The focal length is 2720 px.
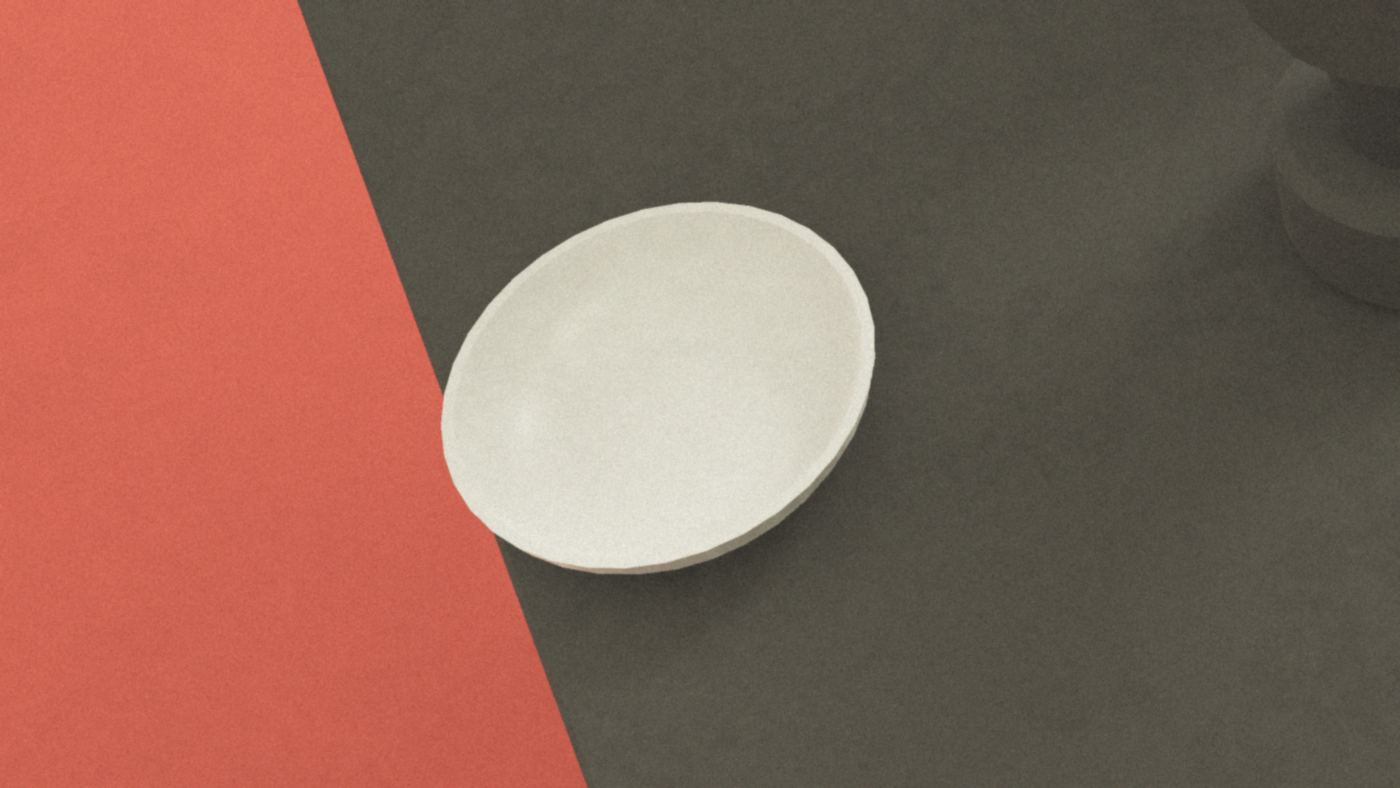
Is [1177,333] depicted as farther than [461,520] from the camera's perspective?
No

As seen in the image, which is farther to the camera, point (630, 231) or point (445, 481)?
point (445, 481)

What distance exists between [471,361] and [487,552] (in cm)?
97.9

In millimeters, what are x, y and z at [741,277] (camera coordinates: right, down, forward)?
(11, -30, 689)

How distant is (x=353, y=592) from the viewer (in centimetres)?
166.2

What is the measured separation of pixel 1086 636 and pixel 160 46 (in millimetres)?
1524

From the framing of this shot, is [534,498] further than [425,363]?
No

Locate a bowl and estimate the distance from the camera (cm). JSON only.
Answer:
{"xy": [659, 388], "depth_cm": 68.5}

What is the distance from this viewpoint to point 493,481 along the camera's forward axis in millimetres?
667

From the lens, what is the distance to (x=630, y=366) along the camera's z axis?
69.2cm

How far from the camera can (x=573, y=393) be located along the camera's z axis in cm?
69.1

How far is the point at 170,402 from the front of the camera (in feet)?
5.909

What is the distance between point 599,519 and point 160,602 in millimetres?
1087

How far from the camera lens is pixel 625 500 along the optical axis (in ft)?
2.189

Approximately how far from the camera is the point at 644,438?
67.7cm

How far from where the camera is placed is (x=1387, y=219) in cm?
61.6

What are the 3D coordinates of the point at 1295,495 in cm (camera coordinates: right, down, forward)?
(13.6, 2.3, 61.9)
